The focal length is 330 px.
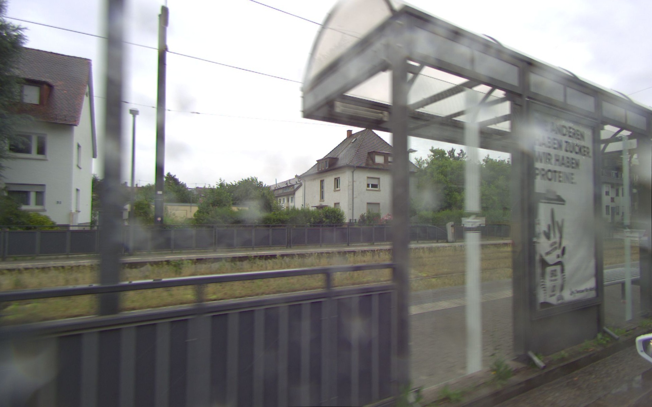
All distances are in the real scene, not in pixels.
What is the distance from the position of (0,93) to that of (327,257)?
16378 millimetres

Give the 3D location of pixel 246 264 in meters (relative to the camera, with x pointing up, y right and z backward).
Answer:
(-1.71, -2.50, -10.18)

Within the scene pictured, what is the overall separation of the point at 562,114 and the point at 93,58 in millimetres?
3725

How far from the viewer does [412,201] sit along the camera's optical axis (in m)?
36.4

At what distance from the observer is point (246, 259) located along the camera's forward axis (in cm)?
1035

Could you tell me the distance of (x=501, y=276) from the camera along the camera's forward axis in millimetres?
8486

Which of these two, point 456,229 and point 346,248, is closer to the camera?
point 346,248

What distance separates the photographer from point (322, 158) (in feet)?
139

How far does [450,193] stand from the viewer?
33.0m

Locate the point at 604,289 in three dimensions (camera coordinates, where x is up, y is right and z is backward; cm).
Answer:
(-136, 466, -563)

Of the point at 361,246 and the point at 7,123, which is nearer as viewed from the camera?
the point at 361,246

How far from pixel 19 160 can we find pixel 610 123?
80.9 ft

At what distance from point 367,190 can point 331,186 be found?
4.33m

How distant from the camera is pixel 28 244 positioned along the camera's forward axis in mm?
9615

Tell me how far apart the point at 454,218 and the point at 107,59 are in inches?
1133

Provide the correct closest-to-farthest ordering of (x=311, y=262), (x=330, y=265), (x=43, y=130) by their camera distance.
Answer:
(x=330, y=265) < (x=311, y=262) < (x=43, y=130)

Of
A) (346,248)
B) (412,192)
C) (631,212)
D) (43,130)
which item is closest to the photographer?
(631,212)

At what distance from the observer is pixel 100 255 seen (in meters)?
9.57

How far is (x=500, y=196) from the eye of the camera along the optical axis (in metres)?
33.0

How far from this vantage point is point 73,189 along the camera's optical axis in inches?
790

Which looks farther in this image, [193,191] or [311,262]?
[193,191]

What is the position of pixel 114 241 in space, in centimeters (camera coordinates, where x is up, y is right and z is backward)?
(-110, -685, -1069)

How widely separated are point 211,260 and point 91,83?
9040 mm
